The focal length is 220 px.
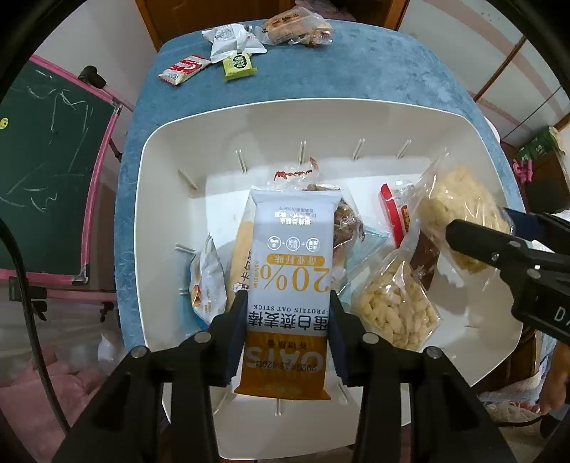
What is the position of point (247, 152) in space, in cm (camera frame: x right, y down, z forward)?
(-3.2, -8.2, 18.7)

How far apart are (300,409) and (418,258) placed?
175 mm

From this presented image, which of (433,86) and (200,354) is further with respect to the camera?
(433,86)

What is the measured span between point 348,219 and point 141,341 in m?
0.240

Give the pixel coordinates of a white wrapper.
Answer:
(228, 38)

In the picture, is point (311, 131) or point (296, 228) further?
point (311, 131)

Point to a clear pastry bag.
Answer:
(295,26)

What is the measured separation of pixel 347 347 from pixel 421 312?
0.139 meters

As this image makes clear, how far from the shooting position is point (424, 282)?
188 mm

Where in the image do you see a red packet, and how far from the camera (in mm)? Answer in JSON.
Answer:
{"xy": [393, 213], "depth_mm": 200}

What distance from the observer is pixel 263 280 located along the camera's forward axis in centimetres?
10.7

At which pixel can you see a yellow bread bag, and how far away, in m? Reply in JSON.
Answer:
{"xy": [242, 249], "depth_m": 0.171}

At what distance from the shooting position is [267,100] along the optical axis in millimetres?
238

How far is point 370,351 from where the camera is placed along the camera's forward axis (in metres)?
0.067

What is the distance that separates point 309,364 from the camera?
0.095 m

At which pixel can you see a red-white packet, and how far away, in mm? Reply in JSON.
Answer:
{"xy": [183, 69], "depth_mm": 237}

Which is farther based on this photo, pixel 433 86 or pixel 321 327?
pixel 433 86

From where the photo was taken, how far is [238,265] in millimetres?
165

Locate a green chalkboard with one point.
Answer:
(53, 160)

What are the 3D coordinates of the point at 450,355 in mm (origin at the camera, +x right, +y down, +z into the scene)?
(178, 121, 158)

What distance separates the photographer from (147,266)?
12.2 centimetres

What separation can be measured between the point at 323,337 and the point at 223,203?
0.161m

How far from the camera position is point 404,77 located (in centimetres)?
25.9
